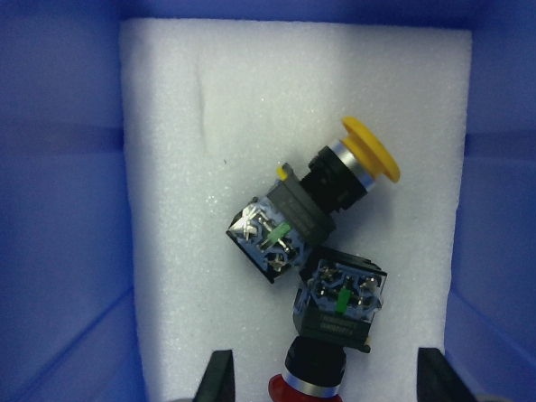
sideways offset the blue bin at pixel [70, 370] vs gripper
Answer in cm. Approximately 9.7cm to the left.
